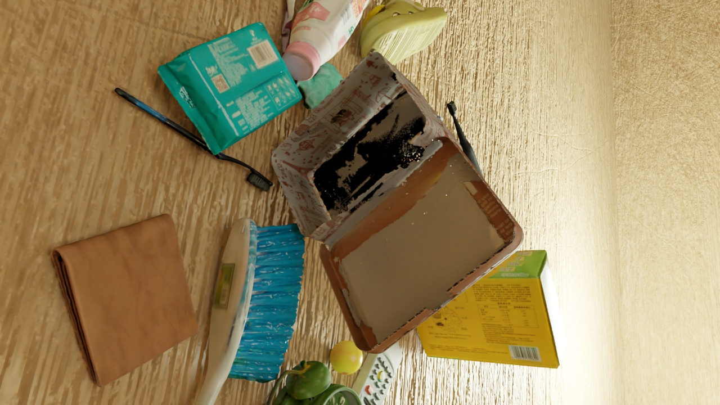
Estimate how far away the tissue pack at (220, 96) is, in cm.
50.8
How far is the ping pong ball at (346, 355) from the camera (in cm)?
62.9
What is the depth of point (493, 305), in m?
0.73
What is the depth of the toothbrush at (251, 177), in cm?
50.0
